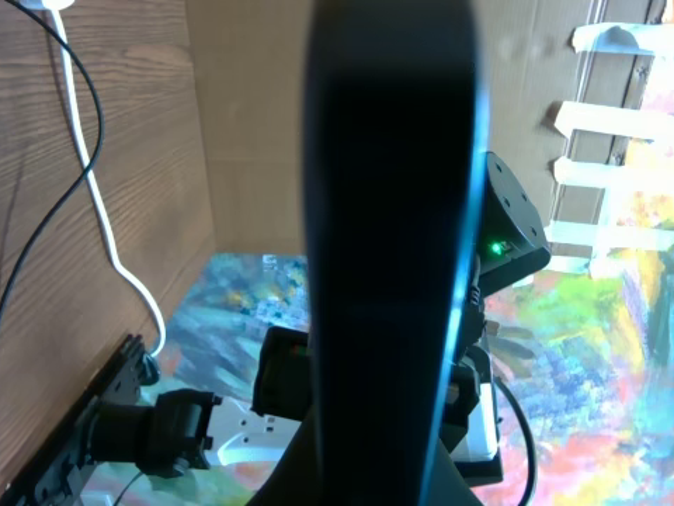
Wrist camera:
For the point at (563,439) and the phone at (386,211), which is farther from the camera?
=> The point at (563,439)
Can you tell how far the point at (288,225) is from the camera?
=> About 40.0 inches
Work out whether the point at (90,118) or the point at (653,399) is the more distant one.
=> The point at (653,399)
Less than 90 inches from the camera: is that where the point at (186,309) is? Return a boolean.
=> True
How far are the point at (548,277) and the phone at (386,211) from each other?
=> About 44.5 inches
What is the distance between the camera and the point at (548,277)?
=> About 41.6 inches
Compute the depth of the point at (72,92) in camera coordinates.
=> About 20.3 inches
